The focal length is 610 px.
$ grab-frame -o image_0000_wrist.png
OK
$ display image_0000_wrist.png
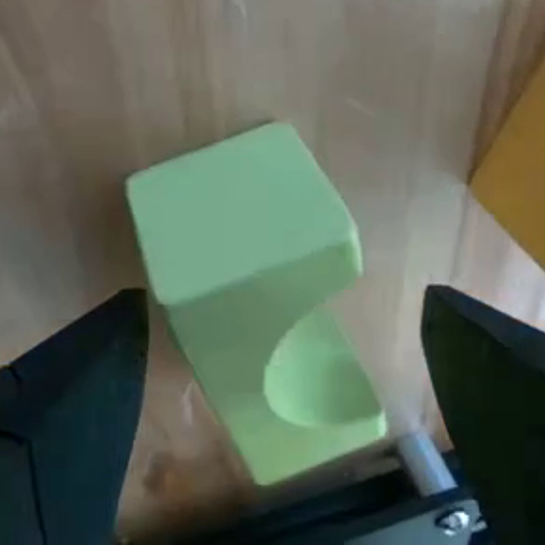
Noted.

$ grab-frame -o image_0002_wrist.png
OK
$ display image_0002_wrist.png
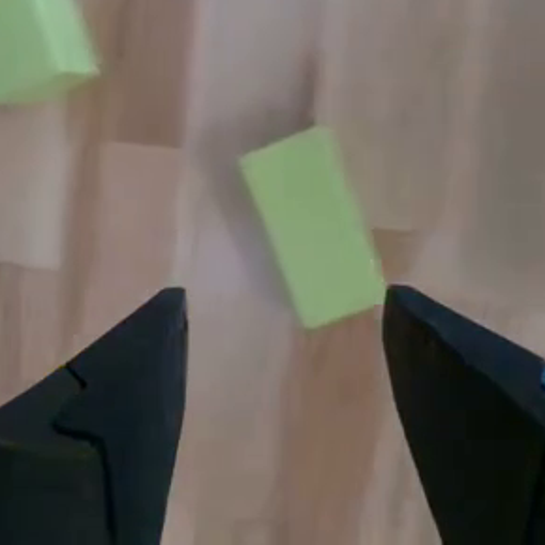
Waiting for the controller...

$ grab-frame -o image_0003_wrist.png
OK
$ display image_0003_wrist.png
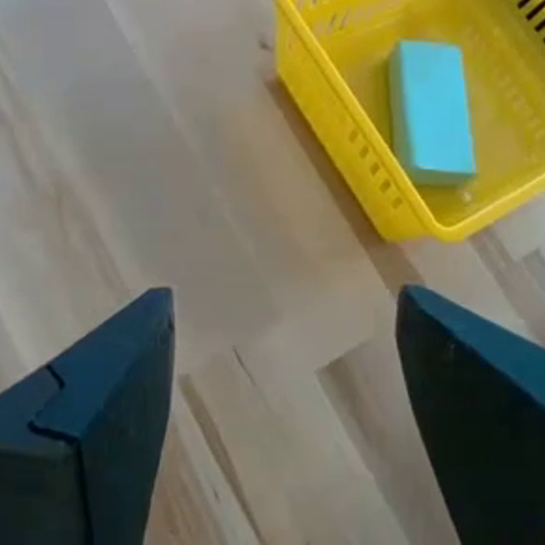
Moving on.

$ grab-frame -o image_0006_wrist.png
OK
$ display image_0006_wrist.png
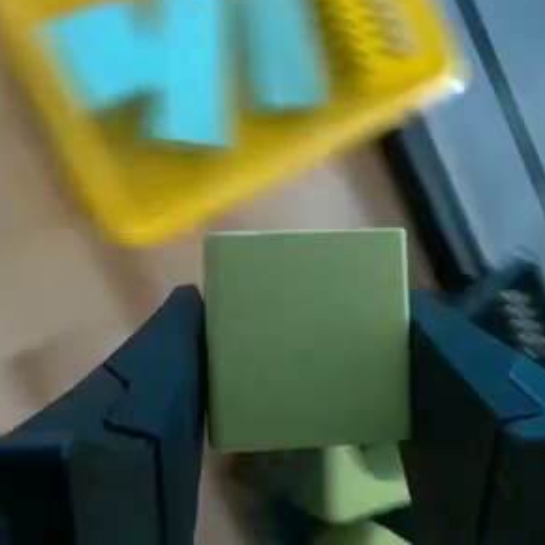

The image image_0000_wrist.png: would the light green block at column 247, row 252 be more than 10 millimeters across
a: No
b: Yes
b
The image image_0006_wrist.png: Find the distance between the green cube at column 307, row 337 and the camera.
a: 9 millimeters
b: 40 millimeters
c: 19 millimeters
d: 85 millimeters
d
